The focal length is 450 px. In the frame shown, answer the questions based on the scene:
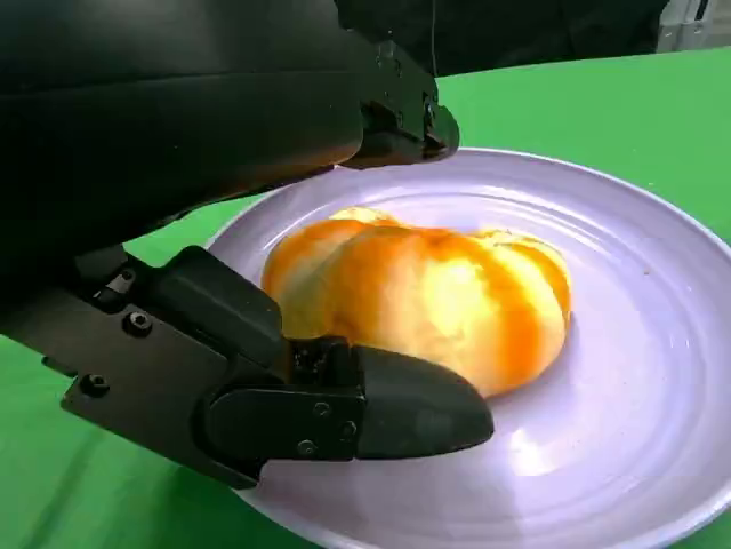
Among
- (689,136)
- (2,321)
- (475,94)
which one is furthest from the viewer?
(475,94)

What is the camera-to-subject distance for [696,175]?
0.244m

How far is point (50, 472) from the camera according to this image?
0.141 metres

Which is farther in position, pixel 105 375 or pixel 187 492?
pixel 187 492

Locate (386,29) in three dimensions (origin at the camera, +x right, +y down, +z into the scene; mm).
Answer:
(24, -401, 723)

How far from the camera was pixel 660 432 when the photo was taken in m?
0.129

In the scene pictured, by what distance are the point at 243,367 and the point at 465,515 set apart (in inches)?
2.90

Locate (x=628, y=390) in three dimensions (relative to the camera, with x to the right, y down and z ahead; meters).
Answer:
(0.081, 0.036, 0.141)

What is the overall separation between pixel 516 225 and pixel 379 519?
5.59 inches

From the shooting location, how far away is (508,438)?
0.439 feet

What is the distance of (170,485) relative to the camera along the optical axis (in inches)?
5.29

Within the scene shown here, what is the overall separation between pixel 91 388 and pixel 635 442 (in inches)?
5.41

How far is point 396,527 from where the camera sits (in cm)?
11.6

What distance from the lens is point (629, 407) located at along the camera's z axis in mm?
136

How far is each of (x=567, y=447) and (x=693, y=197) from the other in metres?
0.171

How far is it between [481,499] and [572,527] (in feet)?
0.075

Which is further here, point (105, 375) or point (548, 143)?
point (548, 143)

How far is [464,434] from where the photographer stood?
0.100 metres

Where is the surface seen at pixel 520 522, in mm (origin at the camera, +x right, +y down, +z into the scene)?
(38, 63, 114)

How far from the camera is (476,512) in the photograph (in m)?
0.117

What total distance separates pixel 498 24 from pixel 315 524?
0.806 meters

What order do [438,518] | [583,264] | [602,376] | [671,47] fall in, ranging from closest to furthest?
[438,518] < [602,376] < [583,264] < [671,47]

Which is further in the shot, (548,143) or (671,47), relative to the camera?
(671,47)
